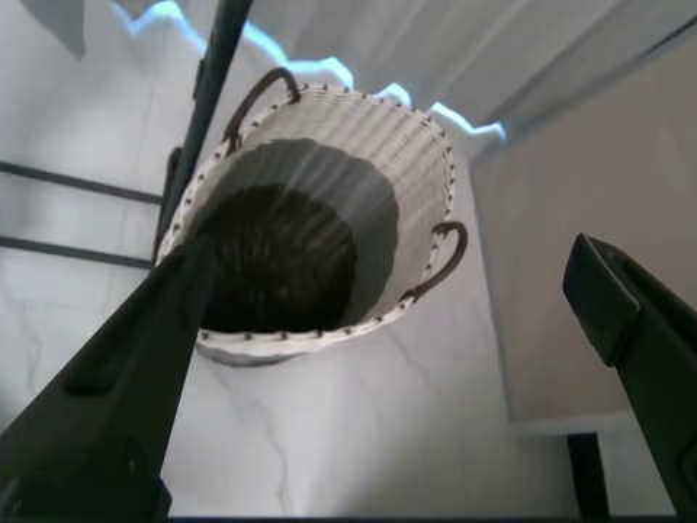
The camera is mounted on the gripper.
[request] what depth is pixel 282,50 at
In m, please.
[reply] The estimated depth of pixel 282,50 from the camera is 1.236 meters.
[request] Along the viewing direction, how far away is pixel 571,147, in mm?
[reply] The distance from the camera to pixel 571,147 is 1243 millimeters.
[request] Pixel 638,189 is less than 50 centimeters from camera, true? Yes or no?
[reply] No
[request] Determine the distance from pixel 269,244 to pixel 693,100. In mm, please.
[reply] The Euclidean distance from pixel 269,244 to pixel 693,100 measures 985 millimeters.
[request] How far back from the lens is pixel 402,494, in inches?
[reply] Pixel 402,494 appears at a camera distance of 40.2 inches.
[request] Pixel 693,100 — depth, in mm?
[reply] Pixel 693,100 has a depth from the camera of 998 millimeters.
